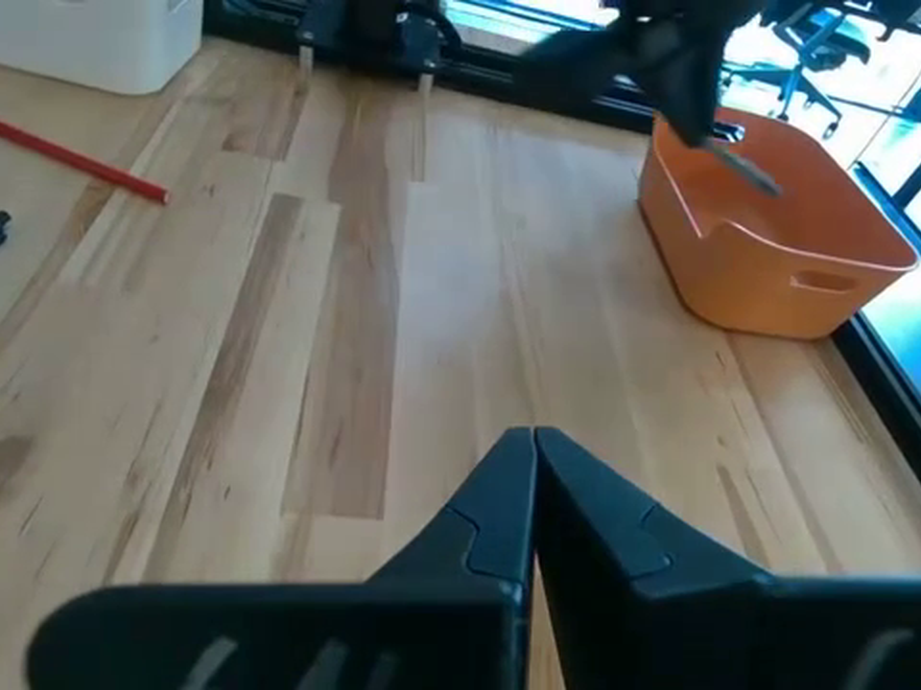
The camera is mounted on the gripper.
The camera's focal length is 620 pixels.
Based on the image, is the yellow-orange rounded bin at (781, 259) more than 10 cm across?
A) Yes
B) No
A
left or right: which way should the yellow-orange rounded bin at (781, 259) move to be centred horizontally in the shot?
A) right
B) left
B
